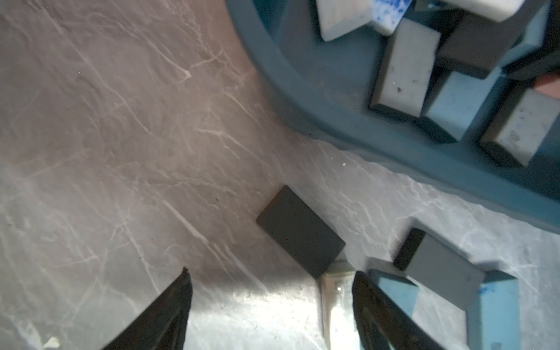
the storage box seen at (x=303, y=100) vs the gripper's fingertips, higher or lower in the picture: higher
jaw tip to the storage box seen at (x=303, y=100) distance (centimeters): 8.3
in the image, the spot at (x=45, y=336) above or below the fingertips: below
